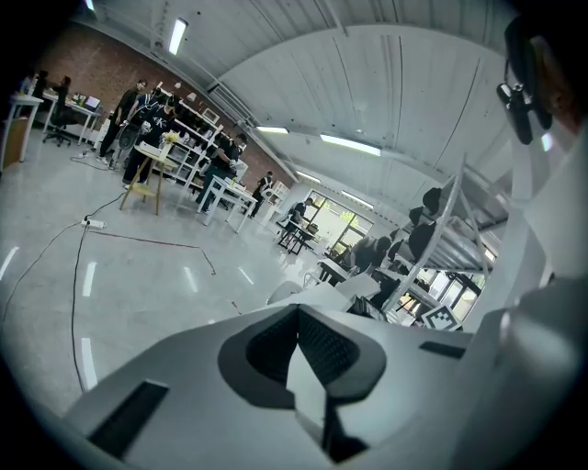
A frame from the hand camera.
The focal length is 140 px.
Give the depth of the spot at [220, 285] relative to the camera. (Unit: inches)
That's 48.3in.
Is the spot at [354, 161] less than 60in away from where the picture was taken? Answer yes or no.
No.
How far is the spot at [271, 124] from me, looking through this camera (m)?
Looks like 3.360m.
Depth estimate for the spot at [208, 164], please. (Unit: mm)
Somewhere near 2339mm.
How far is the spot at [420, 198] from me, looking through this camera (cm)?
It's about 243.9cm away.
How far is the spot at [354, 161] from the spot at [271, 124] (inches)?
roughly 101.2in
